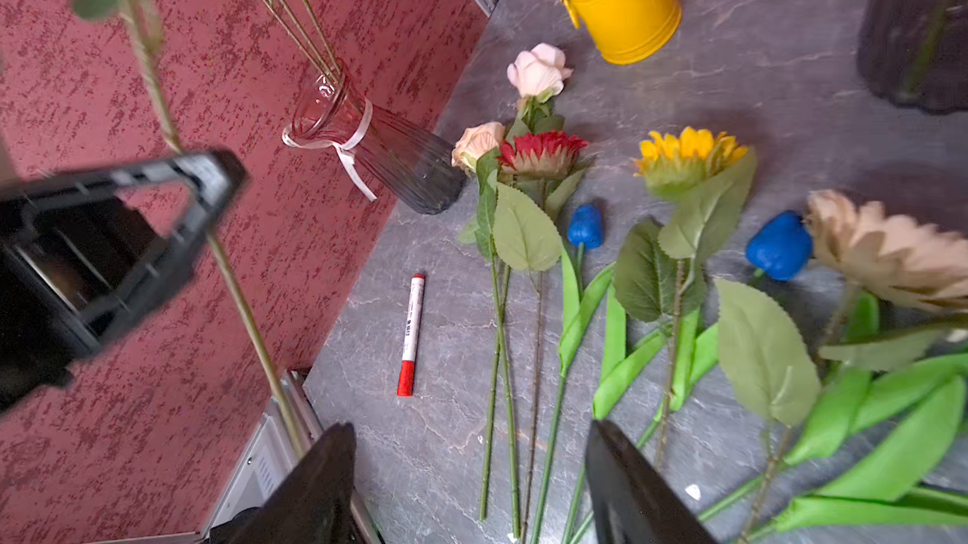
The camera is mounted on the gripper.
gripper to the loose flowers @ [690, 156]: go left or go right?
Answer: Right
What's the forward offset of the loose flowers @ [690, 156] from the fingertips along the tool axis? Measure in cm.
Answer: 24 centimeters
